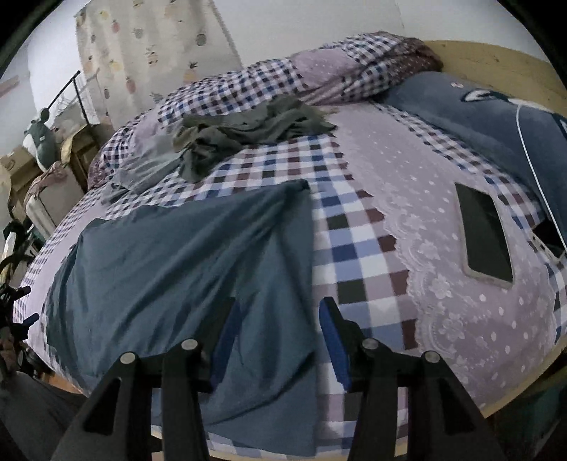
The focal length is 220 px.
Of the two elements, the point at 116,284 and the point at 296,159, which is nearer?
the point at 116,284

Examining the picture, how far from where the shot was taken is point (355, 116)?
23.04 inches

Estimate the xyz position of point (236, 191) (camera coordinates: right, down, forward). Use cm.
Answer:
(-7.6, -9.5, 36.8)

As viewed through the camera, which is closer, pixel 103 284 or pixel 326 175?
pixel 103 284

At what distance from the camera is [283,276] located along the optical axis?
0.188 metres

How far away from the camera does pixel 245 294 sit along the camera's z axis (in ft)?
0.617

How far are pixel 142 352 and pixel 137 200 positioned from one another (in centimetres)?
45.1

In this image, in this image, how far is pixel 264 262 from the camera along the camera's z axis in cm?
20.9

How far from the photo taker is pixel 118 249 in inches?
10.15

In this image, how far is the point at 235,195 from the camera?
289 mm

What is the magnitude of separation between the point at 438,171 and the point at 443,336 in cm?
31.8

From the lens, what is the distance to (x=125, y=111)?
1055mm

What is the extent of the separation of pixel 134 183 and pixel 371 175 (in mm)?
619

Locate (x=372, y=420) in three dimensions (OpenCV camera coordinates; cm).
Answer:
(2.5, 4.8, 4.1)

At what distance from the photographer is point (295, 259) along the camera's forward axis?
20.8 cm

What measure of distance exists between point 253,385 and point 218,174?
0.391m

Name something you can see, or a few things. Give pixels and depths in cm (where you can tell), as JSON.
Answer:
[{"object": "crumpled olive-grey garment", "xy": [248, 131], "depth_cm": 48.7}, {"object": "pale grey-blue garment", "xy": [149, 167], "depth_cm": 56.1}, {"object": "phone", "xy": [486, 234]}, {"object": "lilac lace panel", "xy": [443, 284]}, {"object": "teal-blue garment", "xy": [184, 270], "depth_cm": 21.3}, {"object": "checked bedspread", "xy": [354, 248], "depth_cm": 20.9}]

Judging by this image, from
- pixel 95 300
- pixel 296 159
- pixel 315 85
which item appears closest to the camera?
pixel 95 300
